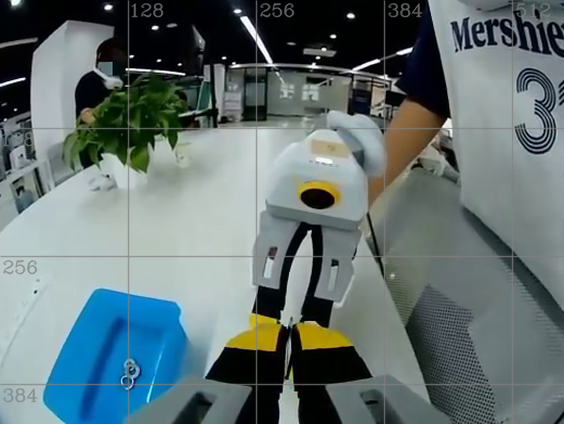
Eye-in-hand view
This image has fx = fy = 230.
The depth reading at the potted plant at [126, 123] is 0.440 metres.
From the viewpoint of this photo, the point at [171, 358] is 0.166 metres away.
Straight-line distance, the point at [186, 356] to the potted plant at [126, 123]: 0.535 metres.
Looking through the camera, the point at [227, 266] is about 0.326 metres away.
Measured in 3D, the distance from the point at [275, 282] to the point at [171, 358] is 0.132 metres.
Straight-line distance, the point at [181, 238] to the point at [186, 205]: 0.133 metres.
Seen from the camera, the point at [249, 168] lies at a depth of 0.735 metres.
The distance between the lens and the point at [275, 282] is 0.173 metres.
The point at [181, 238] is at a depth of 0.382 metres.
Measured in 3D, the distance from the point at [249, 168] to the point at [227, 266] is 0.467 metres.
